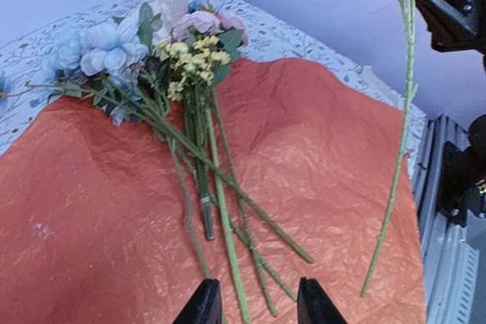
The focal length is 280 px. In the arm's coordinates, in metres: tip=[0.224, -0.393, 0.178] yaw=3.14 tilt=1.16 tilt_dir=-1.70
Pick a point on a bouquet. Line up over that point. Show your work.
Bouquet: pixel (142, 66)
Where the gripper would land: (209, 321)
Gap right in the image ≈ -0.123 m
Gap up in the image ≈ 0.279 m
Image right, in the arm's axes = (cos(yaw), sin(yaw)) = (cos(3.14), sin(3.14)) = (-1.000, 0.002)
Image up, in the arm's axes = (-sin(yaw), cos(yaw)) = (-0.002, -1.000)
Move = gap right × image right + gap up × image up = -0.123 × (-1.000, 0.002) + 0.279 × (-0.002, -1.000) = (0.122, -0.279) m
Target = tip + move = (0.224, -0.393) + (0.122, -0.279) = (0.346, -0.672) m
Distance to move = √(0.122² + (-0.279)²) = 0.305 m
Lined up before moving (within 0.02 m)? 0.305 ≥ 0.02, so no
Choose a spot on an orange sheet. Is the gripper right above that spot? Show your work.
Orange sheet: pixel (98, 270)
Where the gripper would land: (209, 321)
Gap right in the image ≈ -0.105 m
Gap up in the image ≈ 0.030 m
Image right, in the arm's axes = (cos(yaw), sin(yaw)) = (cos(3.14), sin(3.14)) = (-1.000, 0.002)
Image up, in the arm's axes = (-sin(yaw), cos(yaw)) = (-0.002, -1.000)
Move = gap right × image right + gap up × image up = -0.105 × (-1.000, 0.002) + 0.030 × (-0.002, -1.000) = (0.105, -0.030) m
Target = tip + move = (0.224, -0.393) + (0.105, -0.030) = (0.329, -0.423) m
Distance to move = √(0.105² + (-0.030)²) = 0.109 m
Lined up (within 0.02 m)? 0.109 ≥ 0.02, so no
